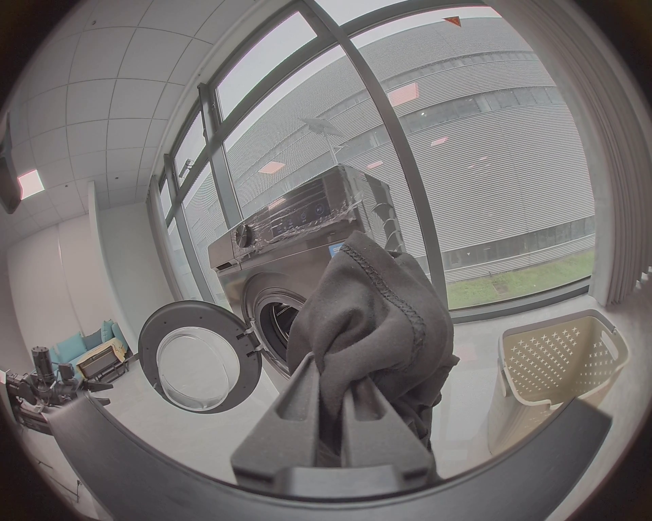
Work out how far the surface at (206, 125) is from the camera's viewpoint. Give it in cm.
around 133.8 centimetres
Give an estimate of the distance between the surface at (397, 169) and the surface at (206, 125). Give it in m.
around 1.943 metres
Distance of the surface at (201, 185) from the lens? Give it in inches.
around 69.8 inches
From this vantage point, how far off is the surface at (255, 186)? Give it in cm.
around 138.4 centimetres
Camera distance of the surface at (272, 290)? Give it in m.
around 0.457 metres
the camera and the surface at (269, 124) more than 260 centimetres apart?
no
